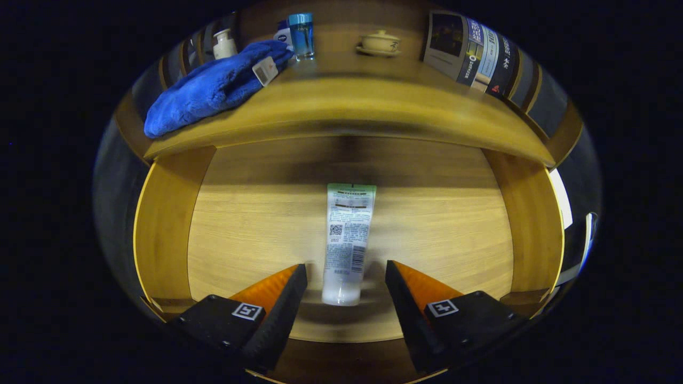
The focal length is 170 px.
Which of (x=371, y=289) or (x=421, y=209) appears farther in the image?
(x=421, y=209)

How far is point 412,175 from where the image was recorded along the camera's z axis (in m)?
0.221

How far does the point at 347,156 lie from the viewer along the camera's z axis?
0.231 metres

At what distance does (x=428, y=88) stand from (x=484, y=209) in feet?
0.673

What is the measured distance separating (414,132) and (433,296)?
0.128 m

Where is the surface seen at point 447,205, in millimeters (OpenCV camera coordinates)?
(135, 9, 204)

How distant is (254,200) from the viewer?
0.693 ft

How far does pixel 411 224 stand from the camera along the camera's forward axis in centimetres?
19.4

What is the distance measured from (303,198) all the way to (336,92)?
0.144 metres

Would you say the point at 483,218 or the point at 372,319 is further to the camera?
the point at 483,218

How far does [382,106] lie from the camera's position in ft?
0.382

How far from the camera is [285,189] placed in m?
0.216

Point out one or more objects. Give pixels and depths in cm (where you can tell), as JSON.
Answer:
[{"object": "small cream bottle", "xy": [224, 44]}, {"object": "open drawer", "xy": [256, 213], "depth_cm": 20.4}, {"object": "countertop", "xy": [363, 101], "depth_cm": 11.9}, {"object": "blue towel", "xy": [213, 88]}, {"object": "lid", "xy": [381, 35]}, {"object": "small white tag", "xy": [265, 70]}]

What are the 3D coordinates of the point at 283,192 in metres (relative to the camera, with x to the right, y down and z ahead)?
(-0.081, -0.009, 0.215)

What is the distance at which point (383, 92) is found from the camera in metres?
0.128

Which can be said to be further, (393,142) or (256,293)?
(393,142)

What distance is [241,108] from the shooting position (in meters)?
0.119

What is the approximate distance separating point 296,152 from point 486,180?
0.307 m
